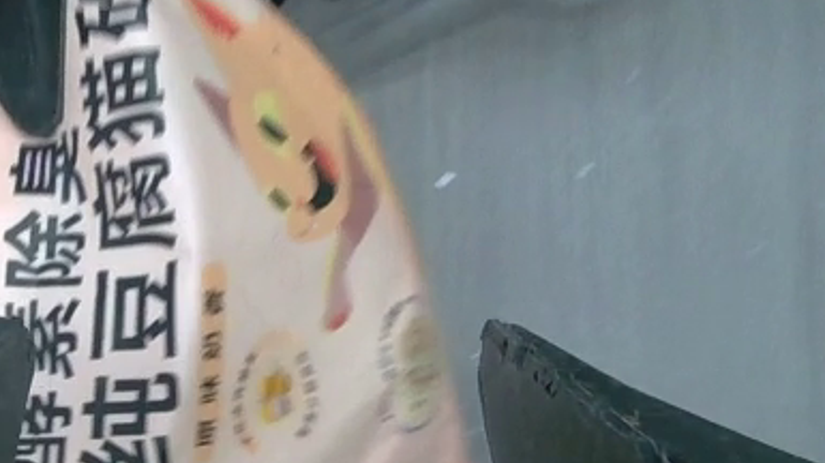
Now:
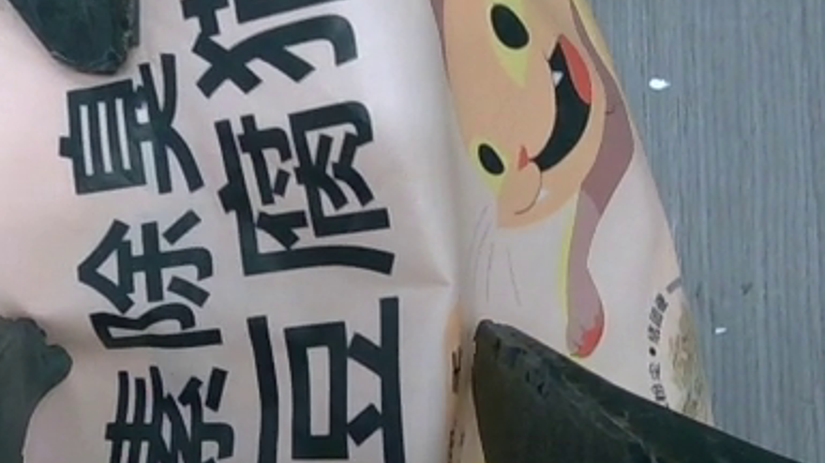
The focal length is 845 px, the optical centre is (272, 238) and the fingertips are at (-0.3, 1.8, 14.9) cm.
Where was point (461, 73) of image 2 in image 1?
[248, 151]
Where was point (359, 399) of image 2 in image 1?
[152, 316]
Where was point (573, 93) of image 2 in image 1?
[324, 170]
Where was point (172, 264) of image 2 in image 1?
[63, 240]
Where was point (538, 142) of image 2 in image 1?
[307, 195]
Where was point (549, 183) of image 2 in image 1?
[318, 220]
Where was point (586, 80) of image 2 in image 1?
[333, 164]
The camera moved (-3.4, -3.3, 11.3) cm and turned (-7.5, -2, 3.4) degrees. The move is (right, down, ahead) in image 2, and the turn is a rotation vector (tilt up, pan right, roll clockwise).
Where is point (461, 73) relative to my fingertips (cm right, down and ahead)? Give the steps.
In image 1: (248, 151)
Lens distortion: small
Without the rotation = (248, 151) rotated by (7.5, 2, -3.4) degrees = (269, 38)
Shift in x = 269 − 461 = -192 px
Pixels from centre = 269 − 272 = -3 px
Depth = (focal length × move right − pixels from centre × move ahead) / shift = (845 × (-3.4) − (-3) × 11.3) / (-192) = (-2873 − (-33.9)) / (-192) = -2839.1 / (-192) = 14.8 cm
Right of the camera = (x − centre x) × depth / focal length = (461 − 272) × 14.8 / 845 = 3.3 cm
Down from the camera = (y − centre y) × depth / focal length = (73 − 238) × 14.8 / 845 = -2.9 cm
From the fingertips = (right, down, depth) − fingertips = (3.3, -2.9, 14.8) − (-0.3, 1.8, 14.9) = (3.6, -4.7, -0.1) cm
Between the fingers? no
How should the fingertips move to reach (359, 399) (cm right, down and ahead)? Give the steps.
In image 1: (152, 316)
Lens distortion: small
Without the rotation = (152, 316) rotated by (7.5, 2, -3.4) degrees = (184, 211)
Shift in y = 211 − 399 = -188 px
Pixels from centre = 211 − 238 = -27 px
Depth = (focal length × move down − pixels from centre × move ahead) / shift = (845 × (-3.3) − (-27) × 11.3) / (-188) = (-2788.5 − (-305.1)) / (-188) = -2483.4 / (-188) = 13.2 cm
Right of the camera = (x − centre x) × depth / focal length = (359 − 272) × 13.2 / 845 = 1.4 cm
Down from the camera = (y − centre y) × depth / focal length = (399 − 238) × 13.2 / 845 = 2.5 cm
From the fingertips = (right, down, depth) − fingertips = (1.4, 2.5, 13.2) − (-0.3, 1.8, 14.9) = (1.7, 0.7, -1.7) cm
Between the fingers? yes
